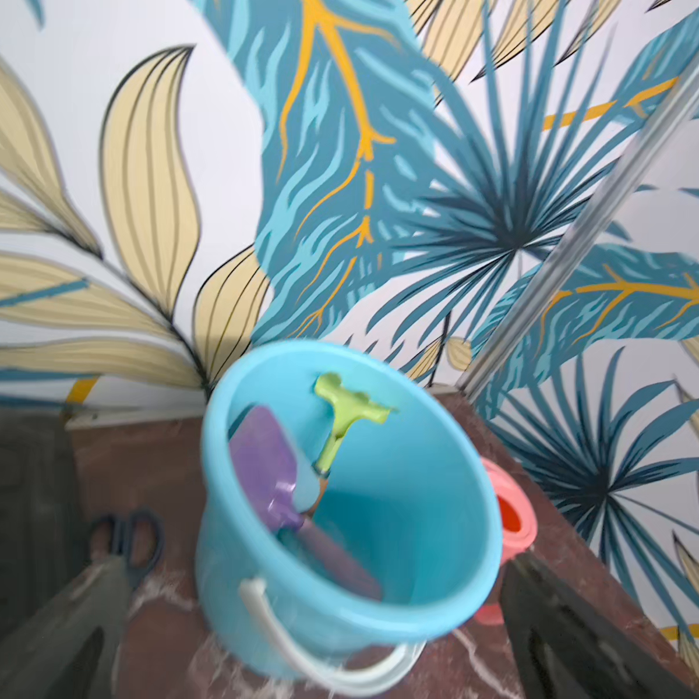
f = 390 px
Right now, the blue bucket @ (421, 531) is 0.268 m from the gripper tips.
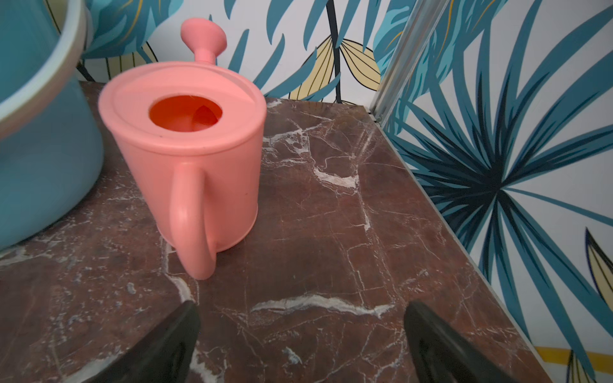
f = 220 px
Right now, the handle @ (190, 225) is 0.067 m from the gripper tips.
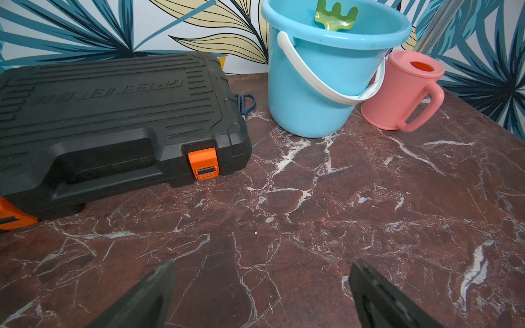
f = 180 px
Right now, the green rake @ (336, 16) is 0.418 m from the gripper tips.
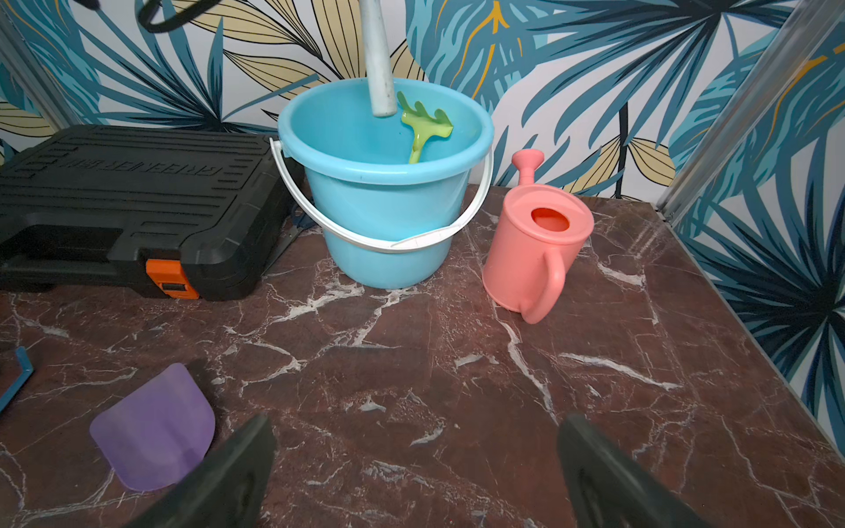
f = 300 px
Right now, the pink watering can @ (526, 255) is 0.258 m from the gripper tips.
